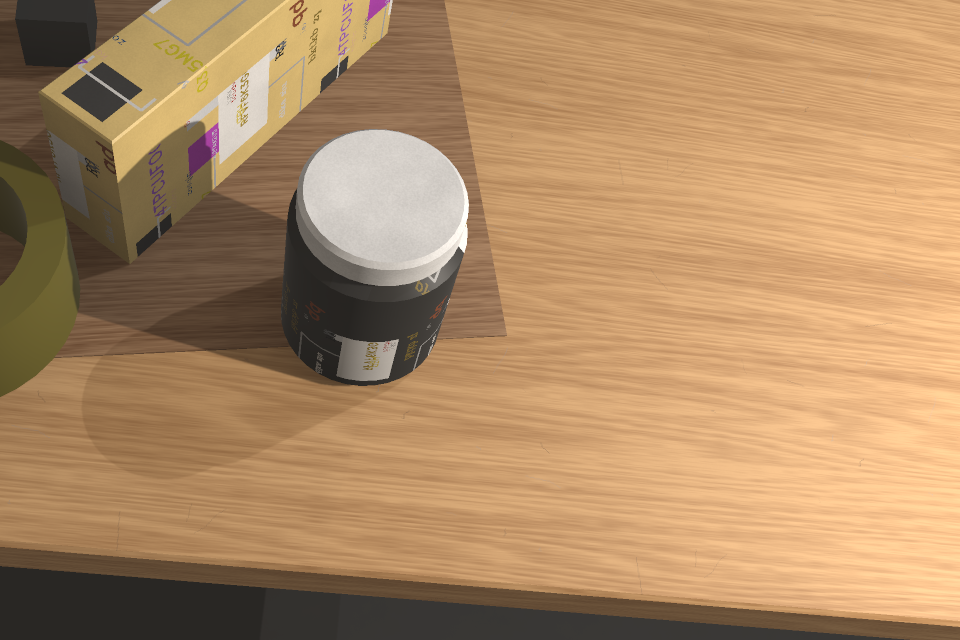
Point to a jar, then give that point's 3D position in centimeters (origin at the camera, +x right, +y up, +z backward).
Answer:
(371,255), at (-3.9, 2.3, -40.2)

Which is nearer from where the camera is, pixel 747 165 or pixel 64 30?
pixel 64 30

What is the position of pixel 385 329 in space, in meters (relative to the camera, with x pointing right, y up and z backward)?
(-0.037, -0.004, -0.436)

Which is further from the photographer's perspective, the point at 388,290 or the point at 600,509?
the point at 600,509

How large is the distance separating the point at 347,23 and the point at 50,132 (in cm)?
15.6

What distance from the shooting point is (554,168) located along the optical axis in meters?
0.564

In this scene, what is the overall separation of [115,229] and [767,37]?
37.9 cm

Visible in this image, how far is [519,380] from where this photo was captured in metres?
0.500

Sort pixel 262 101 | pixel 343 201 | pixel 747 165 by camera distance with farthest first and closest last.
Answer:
pixel 747 165
pixel 262 101
pixel 343 201

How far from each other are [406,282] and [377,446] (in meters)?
0.090

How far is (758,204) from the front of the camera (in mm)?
577

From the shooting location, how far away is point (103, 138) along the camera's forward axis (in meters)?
0.420

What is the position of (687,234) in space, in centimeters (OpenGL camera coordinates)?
(10.3, 4.3, -55.9)

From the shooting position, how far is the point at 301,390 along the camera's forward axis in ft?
1.569

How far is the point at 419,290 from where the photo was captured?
1.381 feet

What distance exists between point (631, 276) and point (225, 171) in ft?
0.647

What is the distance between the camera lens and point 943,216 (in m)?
0.598

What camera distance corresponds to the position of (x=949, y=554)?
0.498m
